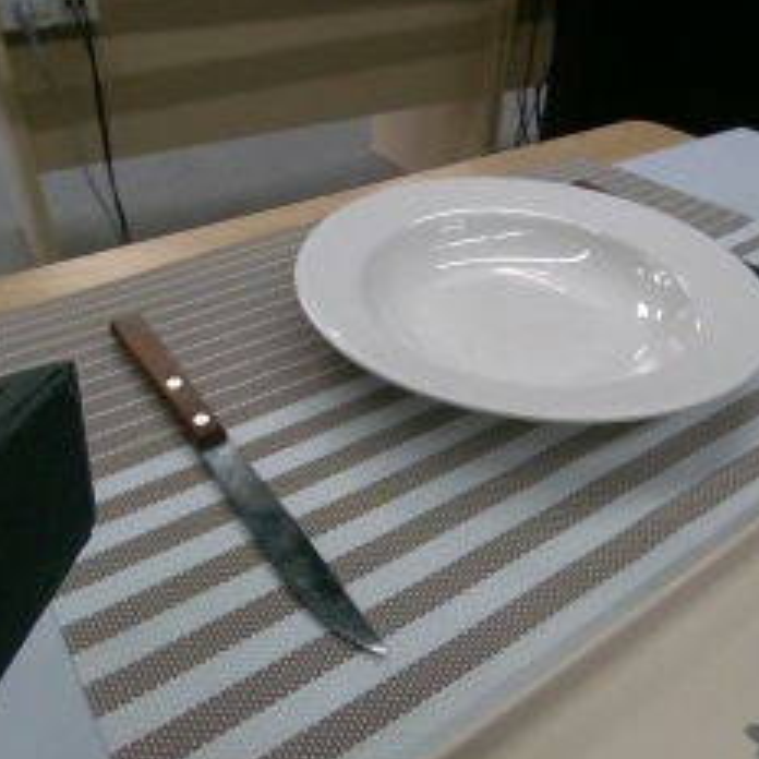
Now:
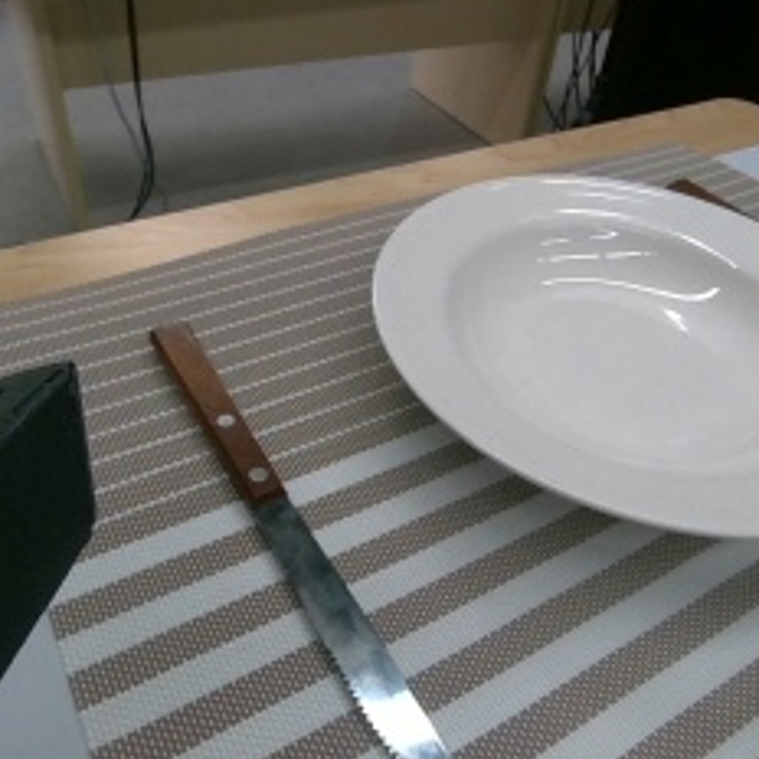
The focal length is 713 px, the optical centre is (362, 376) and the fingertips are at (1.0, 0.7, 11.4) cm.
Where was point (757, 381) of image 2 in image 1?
[625, 317]
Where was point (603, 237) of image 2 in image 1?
[490, 222]
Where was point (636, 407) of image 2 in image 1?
[525, 350]
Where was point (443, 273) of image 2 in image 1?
[357, 260]
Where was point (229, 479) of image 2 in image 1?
[178, 429]
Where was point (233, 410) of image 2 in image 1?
[181, 376]
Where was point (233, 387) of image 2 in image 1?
[185, 363]
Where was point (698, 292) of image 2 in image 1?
[572, 256]
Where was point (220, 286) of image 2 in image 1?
[172, 290]
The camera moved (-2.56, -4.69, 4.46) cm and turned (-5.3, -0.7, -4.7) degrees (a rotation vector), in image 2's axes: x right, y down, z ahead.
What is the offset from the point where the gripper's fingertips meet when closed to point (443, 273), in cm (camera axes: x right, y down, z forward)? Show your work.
In image 1: (357, 260)
Lens distortion: small
With the camera's turn undone = (357, 260) rotated by (5.3, 0.7, 4.7) degrees = (378, 191)
Shift in y = 191 - 273 = -82 px
Pixels from centre = 191 - 376 = -185 px
Depth = (focal length * move down - pixels from centre * move ahead) / shift = (713 * (-4.69) - (-185) * 4.46) / (-82) = (-3343.97 - (-825.1)) / (-82) = -2518.87 / (-82) = 30.7 cm
Right of the camera = (x - centre x) * depth / focal length = (443 - 362) * 30.7 / 713 = 3.5 cm
Down from the camera = (y - centre y) * depth / focal length = (273 - 376) * 30.7 / 713 = -4.4 cm
From the fingertips = (right, down, depth) - fingertips = (3.5, -4.4, 30.7) - (1.0, 0.7, 11.4) = (2.5, -5.1, 19.3) cm
Is that point where the fingertips would close? no
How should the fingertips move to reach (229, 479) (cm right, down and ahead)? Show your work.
In image 1: (178, 429)
Lens distortion: small
With the camera's turn undone = (178, 429) rotated by (5.3, 0.7, 4.7) degrees = (187, 348)
Shift in y = 348 - 479 = -131 px
Pixels from centre = 348 - 376 = -28 px
Depth = (focal length * move down - pixels from centre * move ahead) / shift = (713 * (-4.69) - (-28) * 4.46) / (-131) = (-3343.97 - (-124.88)) / (-131) = -3219.09 / (-131) = 24.6 cm
Right of the camera = (x - centre x) * depth / focal length = (229 - 362) * 24.6 / 713 = -4.6 cm
Down from the camera = (y - centre y) * depth / focal length = (479 - 376) * 24.6 / 713 = 3.6 cm
From the fingertips = (right, down, depth) - fingertips = (-4.6, 3.6, 24.6) - (1.0, 0.7, 11.4) = (-5.6, 2.9, 13.2) cm
Is that point where the fingertips would close? no
